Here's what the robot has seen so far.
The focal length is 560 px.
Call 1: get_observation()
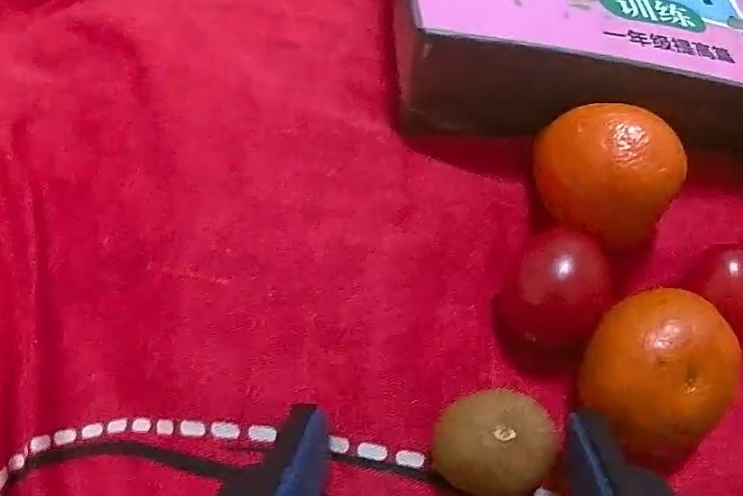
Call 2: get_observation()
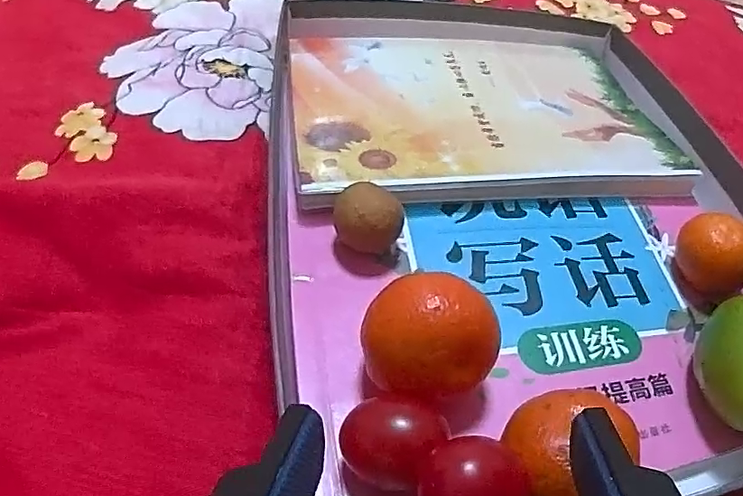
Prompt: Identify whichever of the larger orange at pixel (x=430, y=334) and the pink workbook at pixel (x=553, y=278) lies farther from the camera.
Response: the pink workbook

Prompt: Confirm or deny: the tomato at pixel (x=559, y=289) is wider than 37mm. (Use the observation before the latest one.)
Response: no

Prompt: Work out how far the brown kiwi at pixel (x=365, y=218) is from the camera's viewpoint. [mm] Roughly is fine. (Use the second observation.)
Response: ~199mm

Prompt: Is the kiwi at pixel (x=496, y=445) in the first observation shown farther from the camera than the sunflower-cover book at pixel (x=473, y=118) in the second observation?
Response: no

